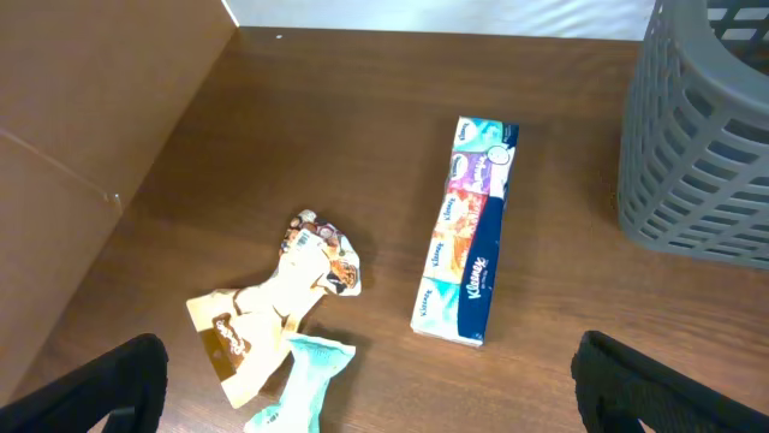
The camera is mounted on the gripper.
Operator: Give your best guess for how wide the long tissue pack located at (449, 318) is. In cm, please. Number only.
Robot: 6.8
